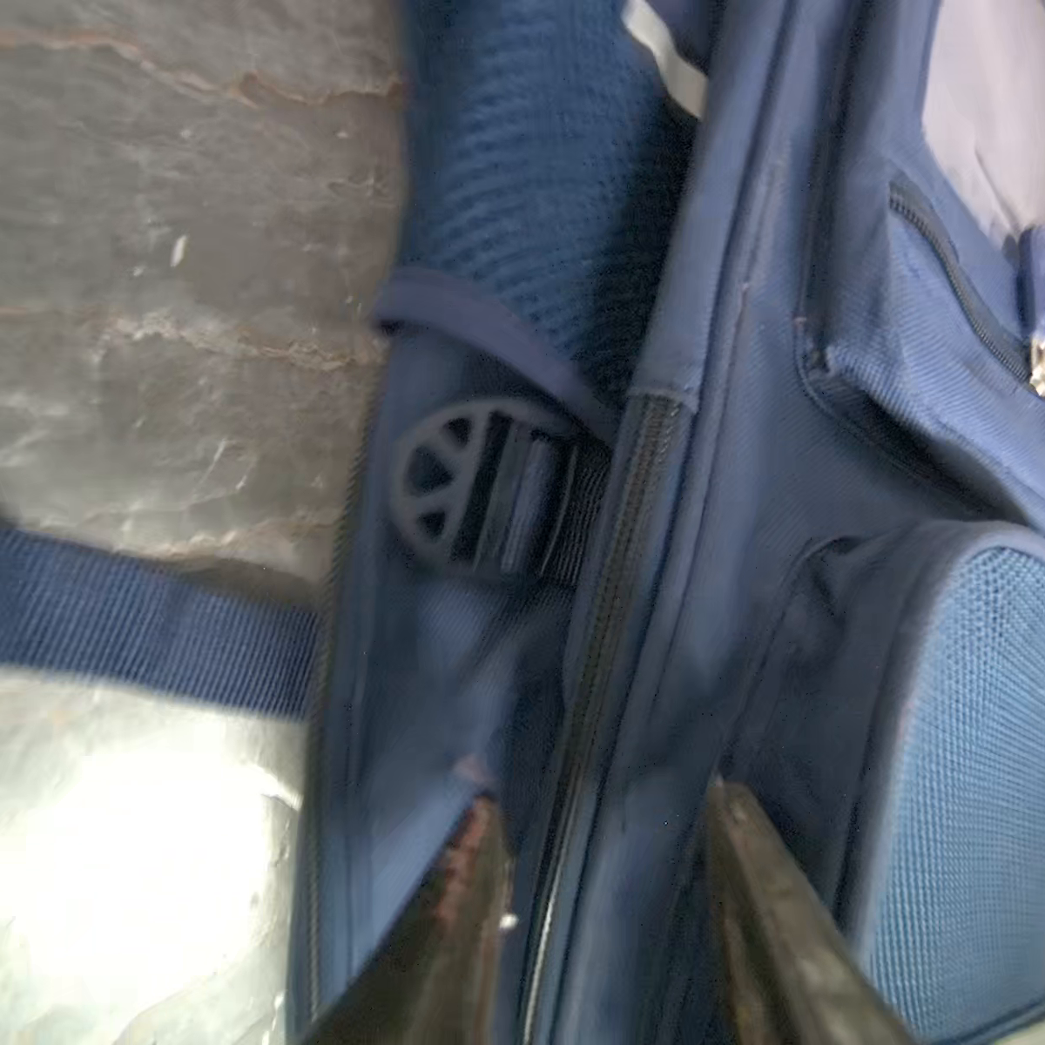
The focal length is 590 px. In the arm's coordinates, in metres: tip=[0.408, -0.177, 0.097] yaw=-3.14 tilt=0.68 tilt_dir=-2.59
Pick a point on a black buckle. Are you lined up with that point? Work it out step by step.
Black buckle: at (462, 493)
Spot straight below the gripper: (564, 797)
Gap right in the image ≈ -0.005 m
Gap up in the image ≈ 0.049 m
Image right, in the arm's axes = (cos(yaw), sin(yaw)) = (cos(-3.14), sin(-3.14)) = (-1.000, -0.002)
Image up, in the arm's axes = (-sin(yaw), cos(yaw)) = (0.002, -1.000)
Move = gap right · image right + gap up · image up = -0.005 · (-1.000, -0.002) + 0.049 · (0.002, -1.000) = (0.005, -0.049) m
New position = tip + move = (0.408, -0.177) + (0.005, -0.049) = (0.413, -0.226) m
Distance to move = √(0.005² + (-0.049)²) = 0.049 m
Lined up (within 0.02 m)? 0.049 ≥ 0.02, so no
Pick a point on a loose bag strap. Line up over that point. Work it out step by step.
Loose bag strap: at (45, 588)
Spot straight below the gripper: (564, 797)
Gap right in the image ≈ -0.075 m
Gap up in the image ≈ 0.033 m
Image right, in the arm's axes = (cos(yaw), sin(yaw)) = (cos(-3.14), sin(-3.14)) = (-1.000, -0.002)
Image up, in the arm's axes = (-sin(yaw), cos(yaw)) = (0.002, -1.000)
Move = gap right · image right + gap up · image up = -0.075 · (-1.000, -0.002) + 0.033 · (0.002, -1.000) = (0.075, -0.033) m
New position = tip + move = (0.408, -0.177) + (0.075, -0.033) = (0.483, -0.210) m
Distance to move = √(0.075² + (-0.033)²) = 0.082 m
Lined up before moving (within 0.02 m)? 0.082 ≥ 0.02, so no
